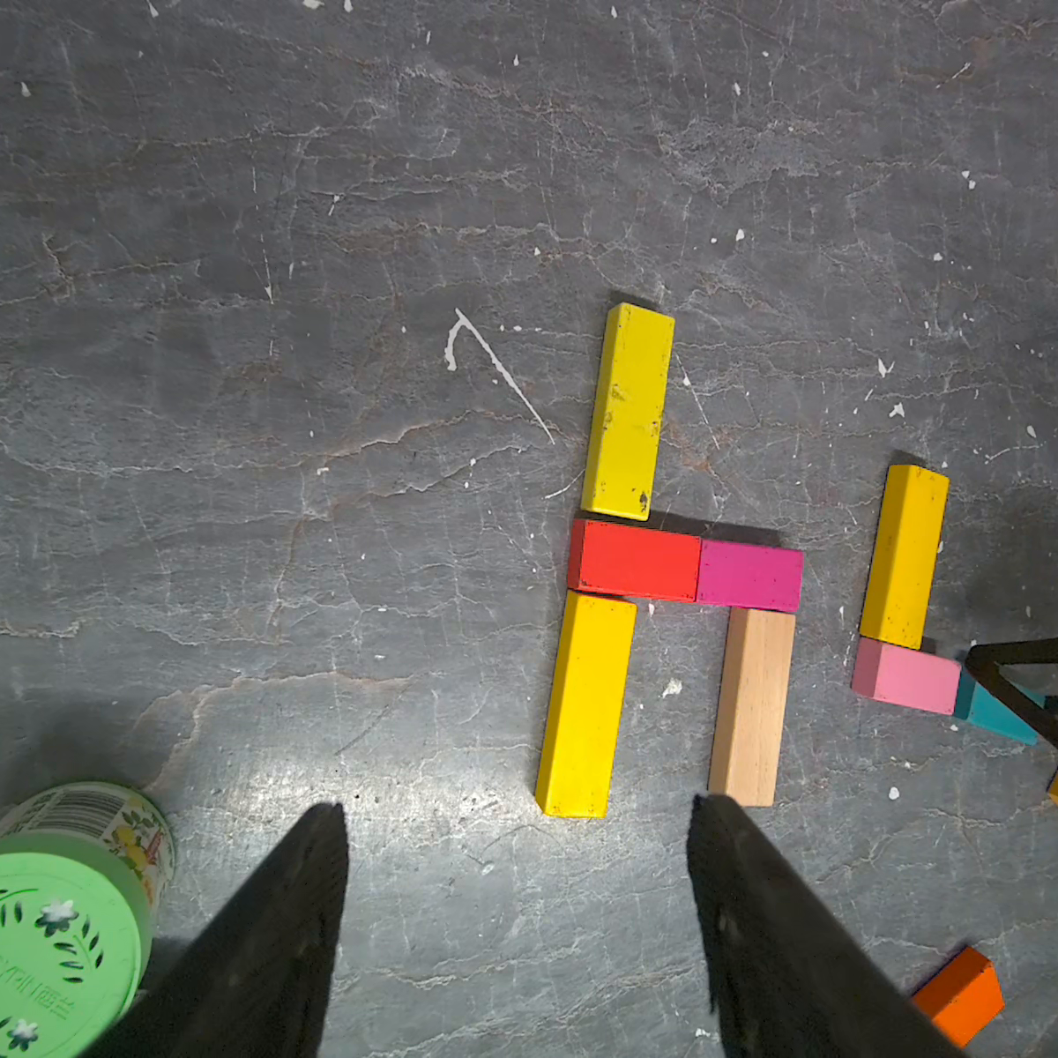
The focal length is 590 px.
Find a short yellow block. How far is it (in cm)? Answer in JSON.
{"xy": [912, 504], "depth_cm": 31.8}
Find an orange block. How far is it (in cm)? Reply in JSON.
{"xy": [959, 997], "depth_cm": 32.6}
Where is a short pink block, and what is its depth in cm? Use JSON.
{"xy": [906, 677], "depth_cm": 31.4}
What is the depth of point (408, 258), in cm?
24.9
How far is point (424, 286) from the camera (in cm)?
25.1
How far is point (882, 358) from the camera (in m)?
0.329
